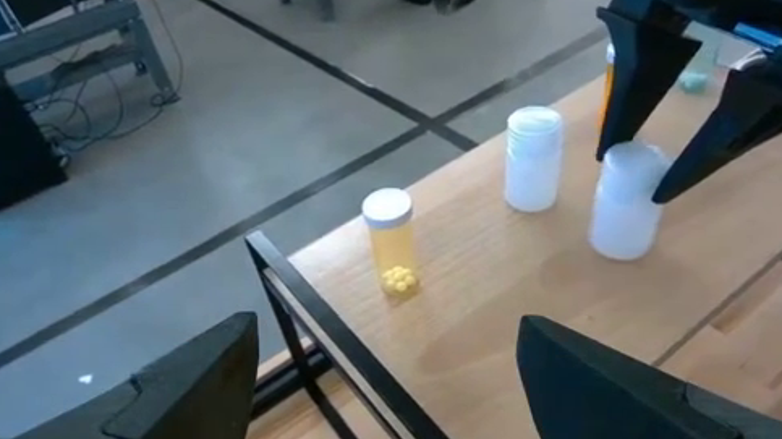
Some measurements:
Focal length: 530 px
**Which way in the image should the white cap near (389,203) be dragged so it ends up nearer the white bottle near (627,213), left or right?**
right

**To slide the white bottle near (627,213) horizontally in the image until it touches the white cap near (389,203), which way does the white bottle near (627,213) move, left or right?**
left

